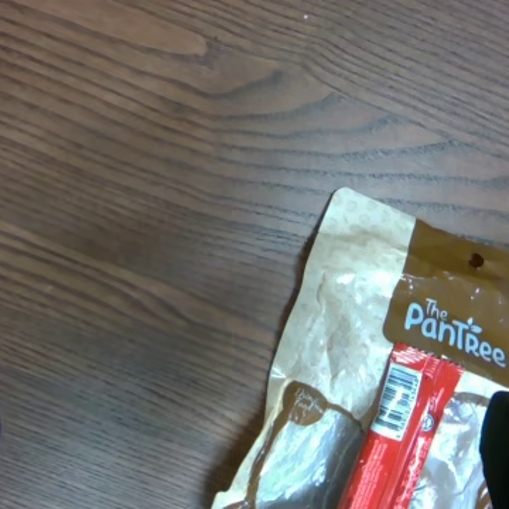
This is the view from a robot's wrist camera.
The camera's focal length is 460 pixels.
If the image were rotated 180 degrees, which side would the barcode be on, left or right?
left
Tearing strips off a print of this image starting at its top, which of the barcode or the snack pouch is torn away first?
the snack pouch
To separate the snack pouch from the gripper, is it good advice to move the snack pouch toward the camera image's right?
yes
